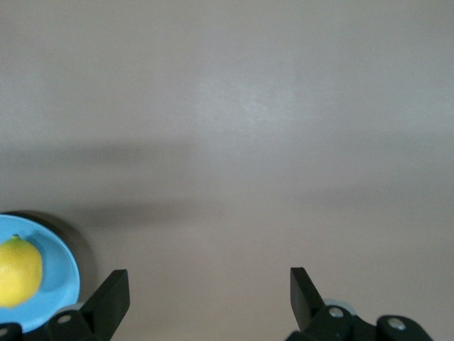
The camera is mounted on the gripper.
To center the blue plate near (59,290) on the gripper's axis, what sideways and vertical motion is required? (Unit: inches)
9.3 left; 5.6 down

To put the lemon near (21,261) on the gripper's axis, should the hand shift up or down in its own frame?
down

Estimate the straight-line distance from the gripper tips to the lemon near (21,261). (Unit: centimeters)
32.0

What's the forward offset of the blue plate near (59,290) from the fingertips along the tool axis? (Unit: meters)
0.223

